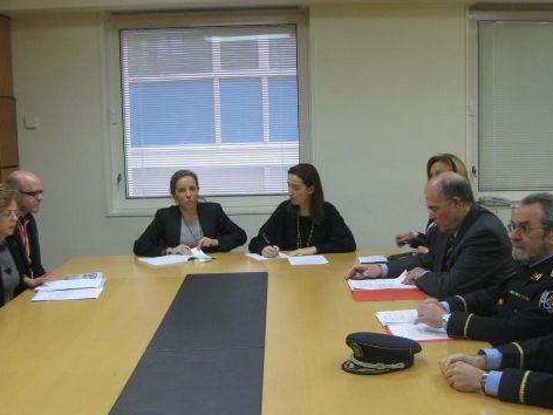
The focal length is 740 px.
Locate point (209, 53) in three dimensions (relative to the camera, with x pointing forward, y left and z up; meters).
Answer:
(6.13, 0.55, 1.26)

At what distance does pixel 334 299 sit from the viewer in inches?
129

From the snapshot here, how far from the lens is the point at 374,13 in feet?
19.2

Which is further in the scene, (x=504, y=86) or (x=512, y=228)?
(x=504, y=86)

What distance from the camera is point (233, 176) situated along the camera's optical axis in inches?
245

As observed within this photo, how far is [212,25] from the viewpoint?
20.0ft

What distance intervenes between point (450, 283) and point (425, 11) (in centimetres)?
332

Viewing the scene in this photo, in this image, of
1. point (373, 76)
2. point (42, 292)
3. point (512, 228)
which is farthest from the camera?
point (373, 76)

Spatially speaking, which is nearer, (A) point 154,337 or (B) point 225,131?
(A) point 154,337

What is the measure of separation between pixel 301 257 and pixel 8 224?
1.66 metres

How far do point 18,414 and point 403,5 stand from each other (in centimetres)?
471

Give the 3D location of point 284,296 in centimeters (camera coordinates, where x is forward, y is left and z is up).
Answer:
(340, -4, -41)

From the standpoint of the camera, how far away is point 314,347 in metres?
2.55

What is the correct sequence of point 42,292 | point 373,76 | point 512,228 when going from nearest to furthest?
point 512,228, point 42,292, point 373,76

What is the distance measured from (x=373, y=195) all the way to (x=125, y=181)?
2055 mm

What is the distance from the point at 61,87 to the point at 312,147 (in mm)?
2079

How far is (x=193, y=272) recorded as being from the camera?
407 cm

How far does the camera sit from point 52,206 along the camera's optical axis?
6099 mm

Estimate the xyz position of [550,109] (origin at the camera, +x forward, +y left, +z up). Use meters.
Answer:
(6.07, -2.25, 0.81)

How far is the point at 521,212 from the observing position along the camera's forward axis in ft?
8.74

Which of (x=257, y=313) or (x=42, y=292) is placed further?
(x=42, y=292)

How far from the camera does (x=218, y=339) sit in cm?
270

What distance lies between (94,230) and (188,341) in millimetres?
3633
